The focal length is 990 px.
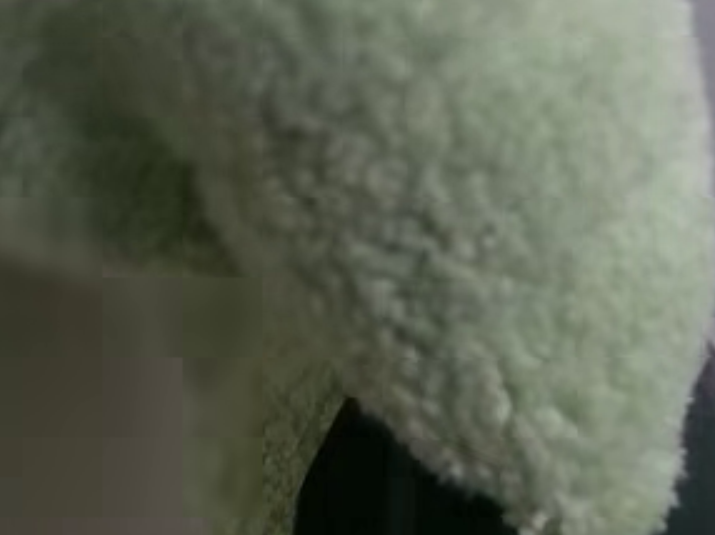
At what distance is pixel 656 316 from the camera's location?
6.2 cm

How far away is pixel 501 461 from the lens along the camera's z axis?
60 millimetres

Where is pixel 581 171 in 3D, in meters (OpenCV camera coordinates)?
(0.013, -0.006, 0.058)

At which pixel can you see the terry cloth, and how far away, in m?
(251, 58), 0.053 m

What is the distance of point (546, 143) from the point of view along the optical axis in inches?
2.24

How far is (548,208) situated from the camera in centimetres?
5.7

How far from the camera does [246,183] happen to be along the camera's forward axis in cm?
5.6

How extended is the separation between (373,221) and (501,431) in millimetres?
15

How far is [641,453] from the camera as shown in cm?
6.2

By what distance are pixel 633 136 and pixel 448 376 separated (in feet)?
0.061

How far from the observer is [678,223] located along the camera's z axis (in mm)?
64

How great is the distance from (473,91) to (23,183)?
2.9cm

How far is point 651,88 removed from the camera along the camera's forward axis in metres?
0.060

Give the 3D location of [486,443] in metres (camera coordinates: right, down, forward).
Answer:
(0.008, 0.010, 0.060)
